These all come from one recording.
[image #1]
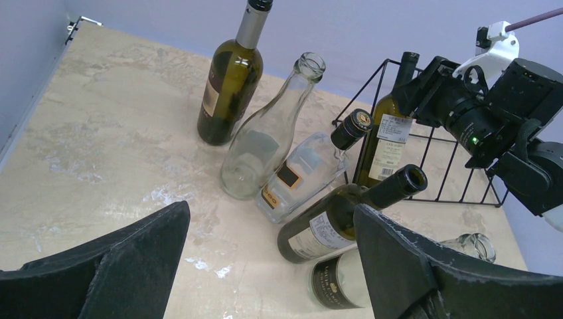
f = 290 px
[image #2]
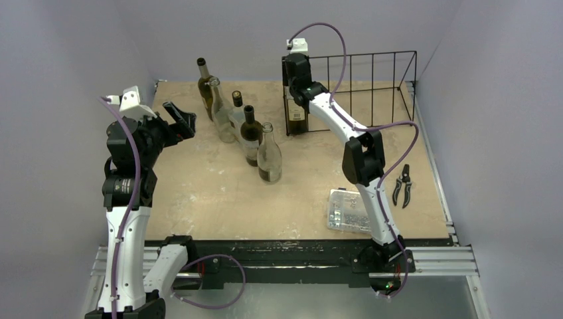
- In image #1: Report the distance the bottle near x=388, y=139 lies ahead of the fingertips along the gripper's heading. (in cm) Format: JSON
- {"value_cm": 30.6}
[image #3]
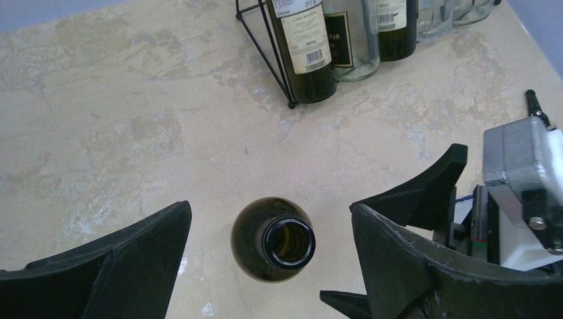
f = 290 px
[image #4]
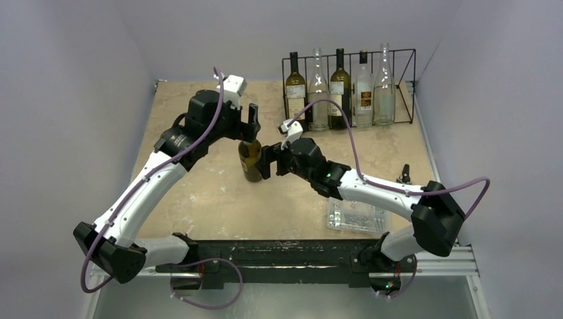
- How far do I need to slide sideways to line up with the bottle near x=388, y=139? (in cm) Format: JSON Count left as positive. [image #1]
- {"left_cm": -20.1}
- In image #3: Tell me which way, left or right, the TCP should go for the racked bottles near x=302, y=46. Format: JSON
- {"value": "right"}
